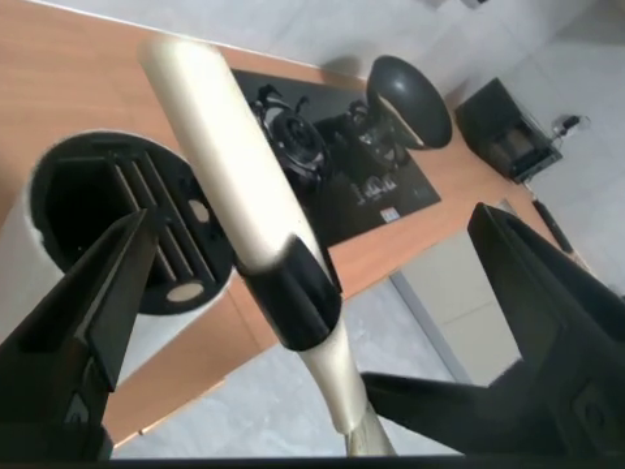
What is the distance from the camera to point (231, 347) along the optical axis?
50.0 cm

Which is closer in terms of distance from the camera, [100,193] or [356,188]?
[100,193]

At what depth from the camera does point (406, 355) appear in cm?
207.6

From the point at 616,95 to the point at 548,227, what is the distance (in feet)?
2.120

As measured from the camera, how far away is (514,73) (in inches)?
83.98

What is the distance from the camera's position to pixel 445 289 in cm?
216.7

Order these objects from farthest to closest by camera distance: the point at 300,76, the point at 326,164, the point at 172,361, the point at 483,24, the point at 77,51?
the point at 483,24, the point at 300,76, the point at 326,164, the point at 77,51, the point at 172,361

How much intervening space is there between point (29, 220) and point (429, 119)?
1.107m

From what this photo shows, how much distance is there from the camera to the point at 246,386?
146.0 cm

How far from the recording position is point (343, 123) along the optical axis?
970mm

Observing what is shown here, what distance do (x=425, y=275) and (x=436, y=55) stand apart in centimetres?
112.2

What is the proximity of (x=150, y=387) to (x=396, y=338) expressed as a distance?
5.868 feet

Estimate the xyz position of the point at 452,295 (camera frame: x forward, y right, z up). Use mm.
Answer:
(2152, 698, -303)

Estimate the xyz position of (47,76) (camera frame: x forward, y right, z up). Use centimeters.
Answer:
(51.3, -33.7, 20.2)

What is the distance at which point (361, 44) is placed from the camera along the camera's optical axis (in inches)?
43.72

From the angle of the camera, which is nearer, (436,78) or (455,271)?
(436,78)

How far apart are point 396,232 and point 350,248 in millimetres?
205

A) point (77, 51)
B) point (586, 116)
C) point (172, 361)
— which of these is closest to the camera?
point (172, 361)

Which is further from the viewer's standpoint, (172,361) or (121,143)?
(172,361)

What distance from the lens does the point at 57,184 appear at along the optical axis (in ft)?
0.801

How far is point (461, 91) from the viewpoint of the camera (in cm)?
198.2

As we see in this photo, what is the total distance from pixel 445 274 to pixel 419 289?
16.4 cm

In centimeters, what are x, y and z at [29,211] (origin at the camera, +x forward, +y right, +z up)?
(22.1, -15.6, 1.3)
